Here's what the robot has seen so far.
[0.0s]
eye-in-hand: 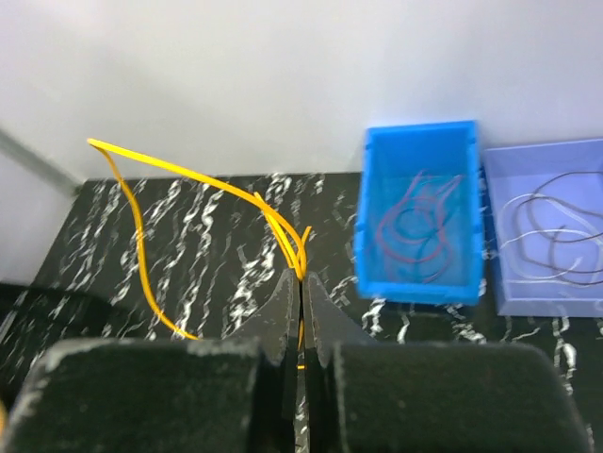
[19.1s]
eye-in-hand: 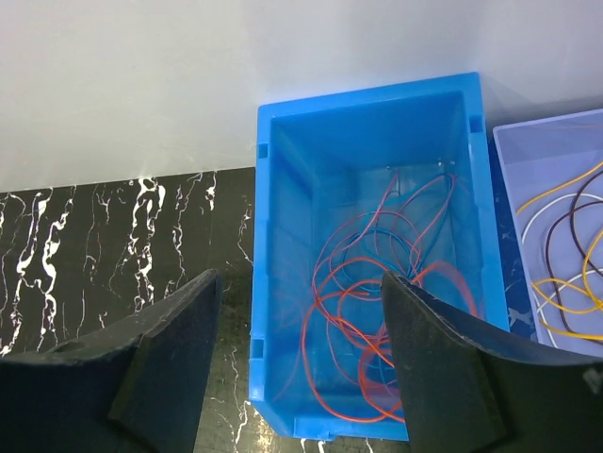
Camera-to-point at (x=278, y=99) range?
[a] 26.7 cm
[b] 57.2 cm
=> a
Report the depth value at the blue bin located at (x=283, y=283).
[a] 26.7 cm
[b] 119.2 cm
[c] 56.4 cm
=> a
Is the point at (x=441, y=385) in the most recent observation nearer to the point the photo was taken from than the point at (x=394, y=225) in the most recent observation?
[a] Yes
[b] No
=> a
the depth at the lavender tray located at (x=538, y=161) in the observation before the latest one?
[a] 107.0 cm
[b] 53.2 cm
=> b
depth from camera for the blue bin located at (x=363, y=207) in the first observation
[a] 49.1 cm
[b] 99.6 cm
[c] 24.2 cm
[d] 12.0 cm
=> a
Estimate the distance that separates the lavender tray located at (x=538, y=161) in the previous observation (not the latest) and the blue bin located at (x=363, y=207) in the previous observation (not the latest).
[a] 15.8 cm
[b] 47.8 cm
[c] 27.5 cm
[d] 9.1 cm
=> c
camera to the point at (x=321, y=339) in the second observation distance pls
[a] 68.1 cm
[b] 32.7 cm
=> b
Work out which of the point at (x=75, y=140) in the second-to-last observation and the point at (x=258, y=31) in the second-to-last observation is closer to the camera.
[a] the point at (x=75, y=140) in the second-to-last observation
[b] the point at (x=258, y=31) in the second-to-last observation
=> b
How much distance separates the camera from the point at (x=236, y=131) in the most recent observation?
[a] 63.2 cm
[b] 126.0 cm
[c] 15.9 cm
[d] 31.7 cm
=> d
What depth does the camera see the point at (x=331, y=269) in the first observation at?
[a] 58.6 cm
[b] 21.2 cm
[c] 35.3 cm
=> a
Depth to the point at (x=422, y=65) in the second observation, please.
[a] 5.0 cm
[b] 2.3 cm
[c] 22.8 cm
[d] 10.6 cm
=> c
